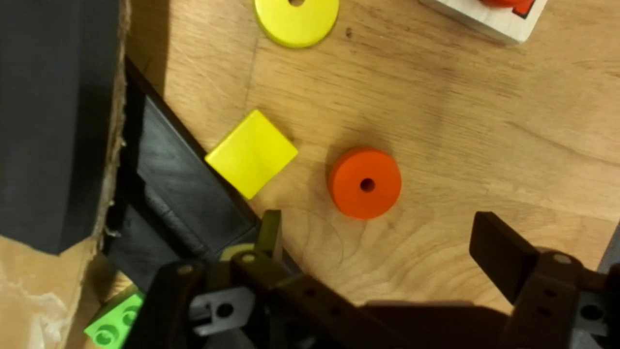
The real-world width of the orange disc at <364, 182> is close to 3.6cm.
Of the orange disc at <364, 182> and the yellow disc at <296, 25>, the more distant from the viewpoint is the orange disc.
